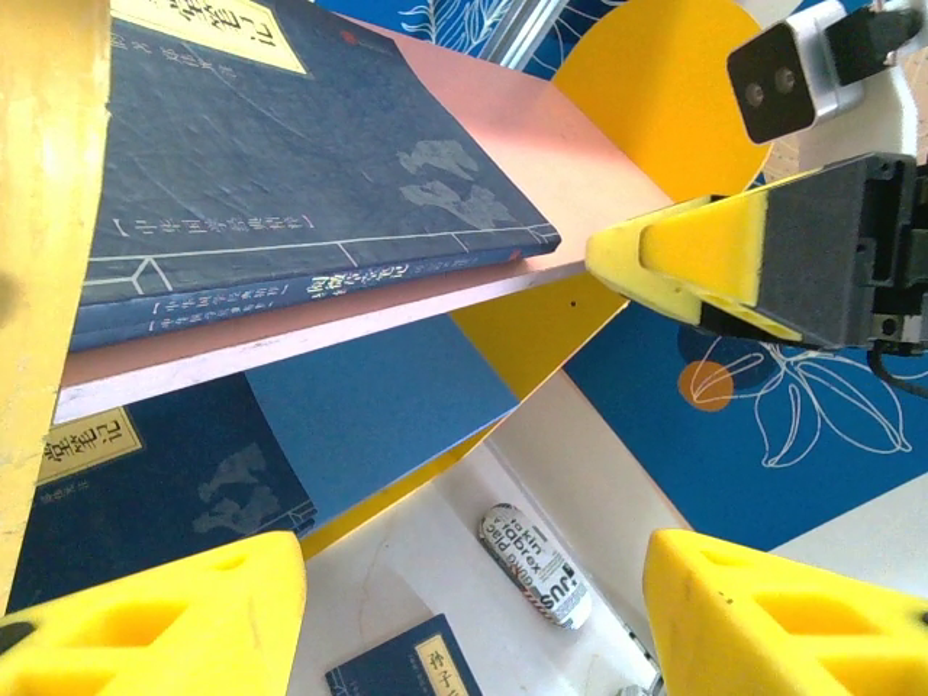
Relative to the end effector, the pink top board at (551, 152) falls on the right.
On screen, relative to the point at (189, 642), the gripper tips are higher.
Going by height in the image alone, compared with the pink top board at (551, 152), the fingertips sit lower.
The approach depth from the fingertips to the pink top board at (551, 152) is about 33 cm.
